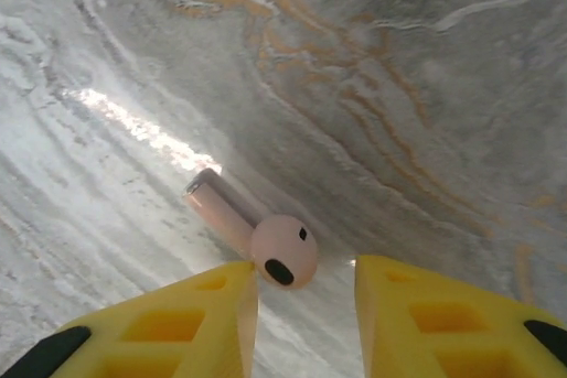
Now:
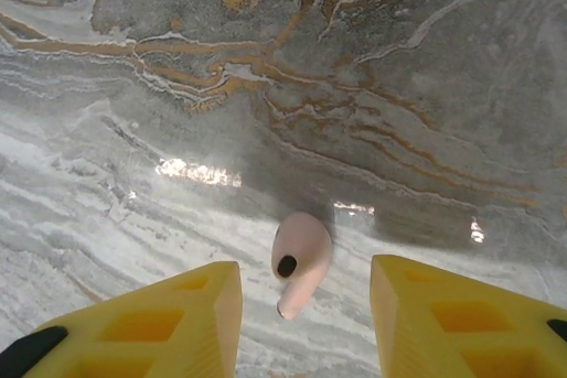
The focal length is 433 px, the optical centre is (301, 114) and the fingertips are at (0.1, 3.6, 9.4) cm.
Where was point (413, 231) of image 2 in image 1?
[360, 225]
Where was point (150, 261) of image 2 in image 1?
[56, 165]
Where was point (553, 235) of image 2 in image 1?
[494, 272]
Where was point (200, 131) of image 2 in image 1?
[175, 37]
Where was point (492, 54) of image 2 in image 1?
[512, 68]
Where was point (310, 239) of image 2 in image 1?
[250, 200]
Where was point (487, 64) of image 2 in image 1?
[503, 76]
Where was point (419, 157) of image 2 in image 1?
[399, 148]
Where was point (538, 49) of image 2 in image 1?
[557, 80]
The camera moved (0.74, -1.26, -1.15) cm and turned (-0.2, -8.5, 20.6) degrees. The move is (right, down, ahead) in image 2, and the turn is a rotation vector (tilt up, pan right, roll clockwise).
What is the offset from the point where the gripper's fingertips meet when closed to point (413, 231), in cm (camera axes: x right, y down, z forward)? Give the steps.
Match in image 1: (360, 225)
Lens distortion: small
With the camera's turn undone = (360, 225) rotated by (0.2, 8.5, -20.6) degrees = (463, 187)
Parallax in x = 463 - 413 = 50 px
Pixels from centre = 463 - 301 = 162 px
Depth = (focal length × move right - pixels from centre × move ahead) / parallax = (433 × 0.74 - 162 × (-1.15)) / 50 = (320.42 - (-186.3)) / 50 = 506.72 / 50 = 10.1 cm
Right of the camera = (x - centre x) × depth / focal length = (413 - 301) × 10.1 / 433 = 2.6 cm
Down from the camera = (y - centre y) × depth / focal length = (231 - 114) × 10.1 / 433 = 2.7 cm
Offset = (right, down, depth) - fingertips = (2.6, 2.7, 10.1) - (0.1, 3.6, 9.4) = (2.5, -0.9, 0.7) cm
Between the fingers? maybe
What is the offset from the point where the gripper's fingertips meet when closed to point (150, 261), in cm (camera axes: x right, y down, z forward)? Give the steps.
Match in image 1: (56, 165)
Lens distortion: small
With the camera's turn undone = (56, 165) rotated by (0.2, 8.5, -20.6) degrees = (164, 227)
Parallax in y = 227 - 261 = -34 px
Pixels from centre = 227 - 114 = 113 px
Depth = (focal length × move down - pixels from centre × move ahead) / parallax = (433 × (-1.26) - 113 × (-1.15)) / (-34) = (-545.58 - (-129.95)) / (-34) = -415.63 / (-34) = 12.2 cm
Right of the camera = (x - centre x) × depth / focal length = (150 - 301) × 12.2 / 433 = -4.3 cm
Down from the camera = (y - centre y) × depth / focal length = (261 - 114) × 12.2 / 433 = 4.1 cm
Offset = (right, down, depth) - fingertips = (-4.3, 4.1, 12.2) - (0.1, 3.6, 9.4) = (-4.4, 0.5, 2.8) cm
Between the fingers? no
